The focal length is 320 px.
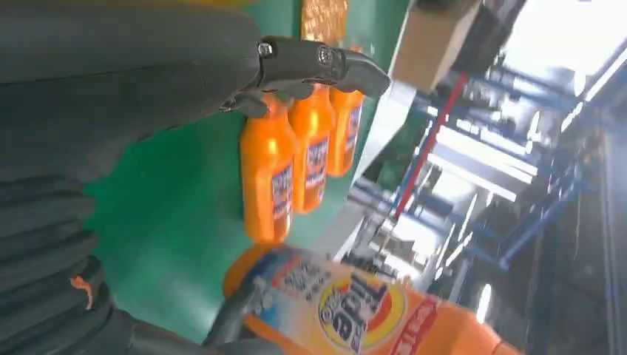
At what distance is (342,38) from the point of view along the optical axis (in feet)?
1.740

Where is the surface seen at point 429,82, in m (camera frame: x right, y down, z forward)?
(0.312, -0.272, 0.885)

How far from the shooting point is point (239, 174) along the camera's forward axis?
0.462 meters

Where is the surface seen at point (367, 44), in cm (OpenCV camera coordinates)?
(10.3, -27.8, 65.2)

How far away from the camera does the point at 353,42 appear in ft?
1.918

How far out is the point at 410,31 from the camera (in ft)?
2.658

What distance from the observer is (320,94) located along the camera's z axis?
1.536ft

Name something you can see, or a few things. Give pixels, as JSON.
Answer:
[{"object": "table", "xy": [191, 192]}]

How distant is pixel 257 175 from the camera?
1.388 ft

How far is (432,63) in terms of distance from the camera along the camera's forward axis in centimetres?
84.1

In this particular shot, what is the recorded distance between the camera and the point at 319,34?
45.6 cm
